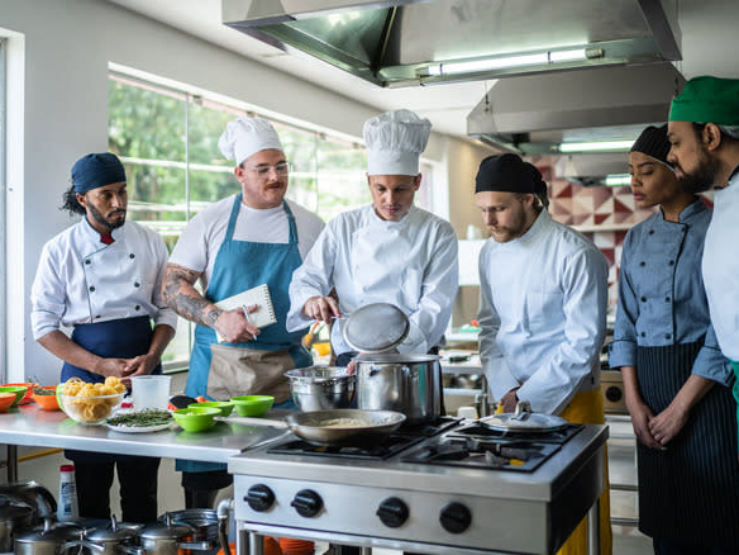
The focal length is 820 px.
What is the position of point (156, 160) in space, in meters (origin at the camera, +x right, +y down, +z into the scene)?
(-1.27, -0.70, 4.84)

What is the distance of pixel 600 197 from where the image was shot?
30.5ft

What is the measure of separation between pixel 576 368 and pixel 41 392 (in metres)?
1.68

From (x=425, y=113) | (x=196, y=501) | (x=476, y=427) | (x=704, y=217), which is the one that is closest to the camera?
(x=476, y=427)

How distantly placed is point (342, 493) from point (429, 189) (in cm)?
762

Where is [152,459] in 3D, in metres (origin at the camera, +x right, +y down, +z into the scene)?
(-0.78, 0.65, 2.91)

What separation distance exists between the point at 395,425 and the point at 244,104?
13.3ft

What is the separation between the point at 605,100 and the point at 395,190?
1758 mm

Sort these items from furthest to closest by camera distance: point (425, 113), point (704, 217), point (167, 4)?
1. point (425, 113)
2. point (167, 4)
3. point (704, 217)

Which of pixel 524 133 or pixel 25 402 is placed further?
pixel 524 133

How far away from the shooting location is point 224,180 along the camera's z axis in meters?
5.47

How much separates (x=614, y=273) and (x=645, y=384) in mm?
6992

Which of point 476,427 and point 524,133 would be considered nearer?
point 476,427

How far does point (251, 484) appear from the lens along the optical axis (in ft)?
5.64

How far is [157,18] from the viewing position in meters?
4.41

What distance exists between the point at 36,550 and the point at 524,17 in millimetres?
2052

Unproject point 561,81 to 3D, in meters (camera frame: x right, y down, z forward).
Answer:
(0.93, -0.95, 3.97)

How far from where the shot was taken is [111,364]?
2920mm

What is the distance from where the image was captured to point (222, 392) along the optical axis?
2.77 meters

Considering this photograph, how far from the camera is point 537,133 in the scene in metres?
4.29

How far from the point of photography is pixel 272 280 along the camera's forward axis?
294 cm

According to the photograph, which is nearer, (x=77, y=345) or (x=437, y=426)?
(x=437, y=426)

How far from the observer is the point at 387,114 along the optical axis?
2615 millimetres
